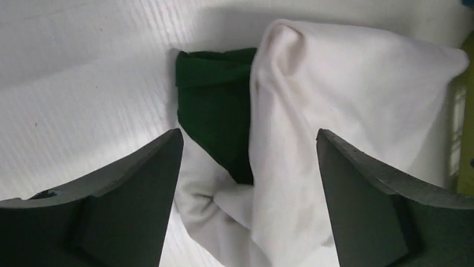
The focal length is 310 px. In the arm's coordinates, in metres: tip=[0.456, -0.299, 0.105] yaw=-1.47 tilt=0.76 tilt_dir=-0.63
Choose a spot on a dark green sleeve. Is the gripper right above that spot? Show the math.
Dark green sleeve: pixel (211, 95)
Where the gripper would land: (183, 92)
Gap right in the image: about 0.017 m
Gap up in the image: about -0.004 m
Image right, in the arm's axes = (cos(yaw), sin(yaw)) = (cos(-1.47), sin(-1.47)) = (0.101, -0.995)
Image up, in the arm's axes = (-sin(yaw), cos(yaw)) = (0.995, 0.101)
Move = gap right * image right + gap up * image up = 0.017 * (0.101, -0.995) + (-0.004) * (0.995, 0.101) = (-0.002, -0.017) m
Target = tip + move = (0.456, -0.299) + (-0.002, -0.017) = (0.454, -0.316) m
Distance to move = sqrt((-0.002)^2 + (-0.017)^2) = 0.017 m
Lined up (within 0.02 m)? 0.017 < 0.02, so yes
